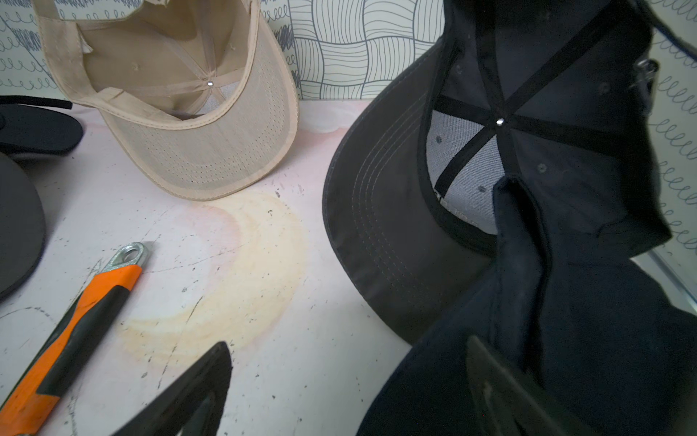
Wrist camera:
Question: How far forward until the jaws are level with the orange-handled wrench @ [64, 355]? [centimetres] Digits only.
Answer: 3.2

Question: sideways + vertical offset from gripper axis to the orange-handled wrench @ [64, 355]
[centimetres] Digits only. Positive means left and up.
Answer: [17.1, -5.0]

